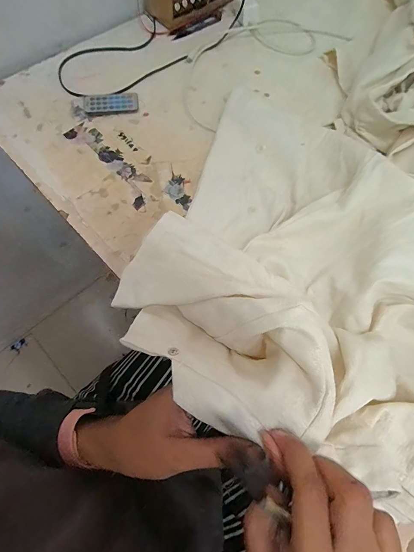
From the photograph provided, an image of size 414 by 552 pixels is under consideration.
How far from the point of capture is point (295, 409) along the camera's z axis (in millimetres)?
209

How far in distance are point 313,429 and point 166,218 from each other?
0.267 metres

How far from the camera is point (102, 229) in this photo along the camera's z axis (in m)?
0.409

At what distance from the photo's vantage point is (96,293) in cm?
114.7

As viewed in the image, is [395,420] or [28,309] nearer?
[395,420]

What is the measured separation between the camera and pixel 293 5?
0.593 meters

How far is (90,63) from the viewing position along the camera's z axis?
1.665 feet

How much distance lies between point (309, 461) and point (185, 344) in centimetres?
12.4

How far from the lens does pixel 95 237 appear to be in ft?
1.324

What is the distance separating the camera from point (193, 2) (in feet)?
1.826

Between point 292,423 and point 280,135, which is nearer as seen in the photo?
point 292,423

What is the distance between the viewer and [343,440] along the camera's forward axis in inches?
10.00

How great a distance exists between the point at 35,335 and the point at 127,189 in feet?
2.902

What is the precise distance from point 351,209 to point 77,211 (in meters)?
0.363

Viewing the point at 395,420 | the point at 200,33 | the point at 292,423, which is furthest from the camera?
the point at 200,33

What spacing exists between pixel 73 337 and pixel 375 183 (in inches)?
43.98

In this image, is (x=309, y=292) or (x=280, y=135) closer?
(x=309, y=292)

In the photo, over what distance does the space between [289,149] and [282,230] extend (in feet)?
0.511

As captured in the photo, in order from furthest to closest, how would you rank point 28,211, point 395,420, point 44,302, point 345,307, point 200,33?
point 44,302 > point 28,211 > point 200,33 > point 345,307 > point 395,420

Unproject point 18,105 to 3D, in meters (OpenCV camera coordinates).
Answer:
(-0.296, -0.268, 0.473)

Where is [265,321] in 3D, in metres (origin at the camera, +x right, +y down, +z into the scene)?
(0.048, 0.037, 0.245)

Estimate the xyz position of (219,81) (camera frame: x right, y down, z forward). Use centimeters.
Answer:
(2.2, -33.0, 51.3)

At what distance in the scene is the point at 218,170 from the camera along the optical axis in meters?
0.433
